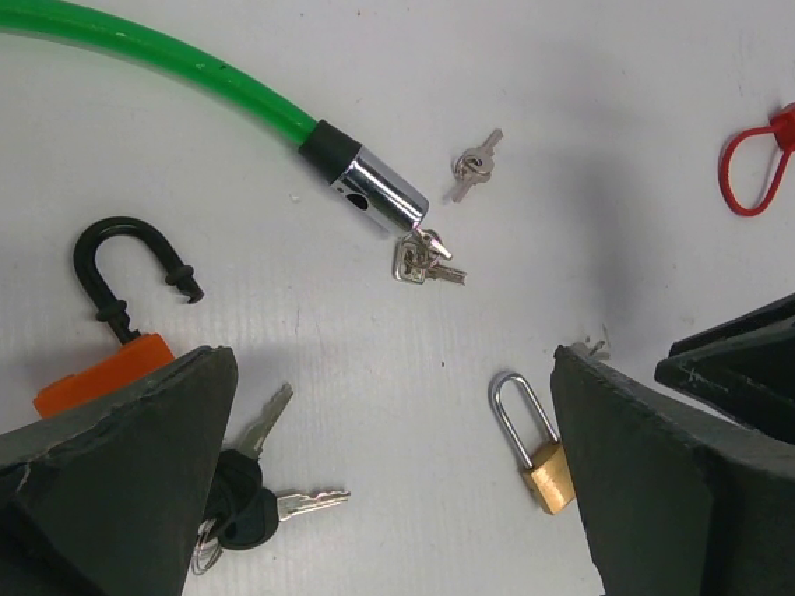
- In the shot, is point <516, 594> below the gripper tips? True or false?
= True
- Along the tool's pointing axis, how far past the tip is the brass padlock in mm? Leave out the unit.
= 23
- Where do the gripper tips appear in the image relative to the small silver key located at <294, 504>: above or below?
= Above
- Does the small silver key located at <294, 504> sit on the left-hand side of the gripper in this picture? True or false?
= True
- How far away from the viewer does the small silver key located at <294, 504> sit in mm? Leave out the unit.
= 214
